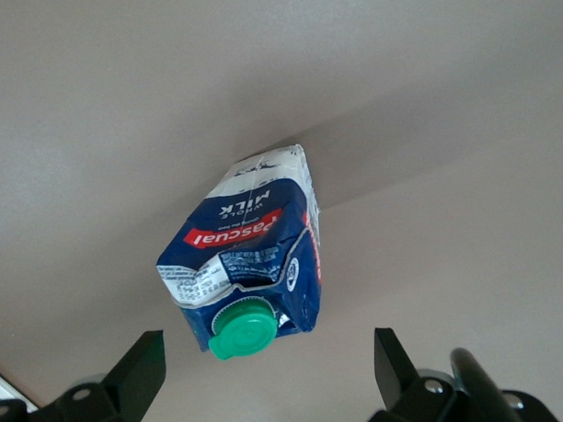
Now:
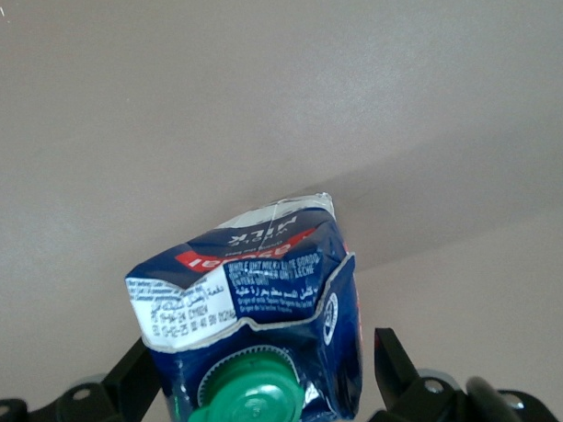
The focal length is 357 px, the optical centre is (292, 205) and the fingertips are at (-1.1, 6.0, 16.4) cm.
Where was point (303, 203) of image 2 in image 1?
[275, 172]
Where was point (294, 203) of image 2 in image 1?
[269, 171]
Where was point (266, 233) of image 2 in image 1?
[247, 206]
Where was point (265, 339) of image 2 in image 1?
[250, 294]
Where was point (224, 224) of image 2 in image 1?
[214, 192]
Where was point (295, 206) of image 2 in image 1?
[269, 175]
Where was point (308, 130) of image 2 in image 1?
[279, 89]
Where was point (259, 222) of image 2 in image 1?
[242, 190]
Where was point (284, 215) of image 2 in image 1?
[261, 185]
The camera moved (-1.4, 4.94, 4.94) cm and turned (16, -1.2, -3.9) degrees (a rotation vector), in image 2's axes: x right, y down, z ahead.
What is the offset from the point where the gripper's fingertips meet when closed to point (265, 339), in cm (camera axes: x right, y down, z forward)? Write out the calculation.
Same point in image 1: (250, 294)
Lens distortion: small
With the camera's turn undone = (250, 294) rotated by (-16, 1.2, 3.9) degrees = (243, 407)
Disparity in y = 407 - 339 = 68 px
Pixels from centre = 407 - 205 = 202 px
Depth = (focal length * move down - pixels from centre * move ahead) / disparity = (357 * 4.94 - 202 * 4.94) / 68 = (1763.58 - 997.88) / 68 = 765.7 / 68 = 11.3 cm
Right of the camera = (x - centre x) * depth / focal length = (265 - 292) * 11.3 / 357 = -0.9 cm
Down from the camera = (y - centre y) * depth / focal length = (339 - 205) * 11.3 / 357 = 4.2 cm
From the fingertips = (right, down, depth) - fingertips = (-0.9, 4.2, 11.3) - (-1.1, 6.0, 16.4) = (0.2, -1.8, -5.1) cm
Is that point where the fingertips would close? no
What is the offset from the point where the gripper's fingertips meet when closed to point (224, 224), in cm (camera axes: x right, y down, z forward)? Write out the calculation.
Same point in image 1: (214, 192)
Lens distortion: small
With the camera's turn undone = (214, 192) rotated by (-16, 1.2, 3.9) degrees = (217, 288)
Disparity in y = 288 - 224 = 64 px
Pixels from centre = 288 - 205 = 83 px
Depth = (focal length * move down - pixels from centre * move ahead) / disparity = (357 * 4.94 - 83 * 4.94) / 64 = (1763.58 - 410.02) / 64 = 1353.56 / 64 = 21.1 cm
Right of the camera = (x - centre x) * depth / focal length = (224 - 292) * 21.1 / 357 = -4.0 cm
Down from the camera = (y - centre y) * depth / focal length = (224 - 205) * 21.1 / 357 = 1.1 cm
From the fingertips = (right, down, depth) - fingertips = (-4.0, 1.1, 21.1) - (-1.1, 6.0, 16.4) = (-2.9, -4.9, 4.7) cm
Is that point where the fingertips would close? no
